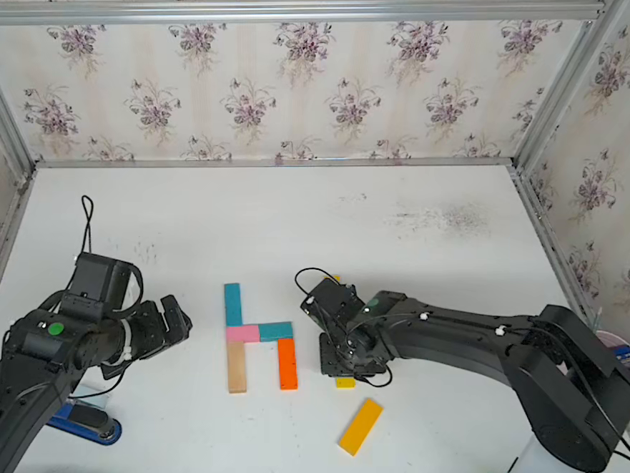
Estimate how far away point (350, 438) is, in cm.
84.3
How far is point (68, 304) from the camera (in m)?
0.589
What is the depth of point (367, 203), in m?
1.163
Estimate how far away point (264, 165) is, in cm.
123.8
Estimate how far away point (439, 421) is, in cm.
85.4
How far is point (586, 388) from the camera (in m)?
0.491
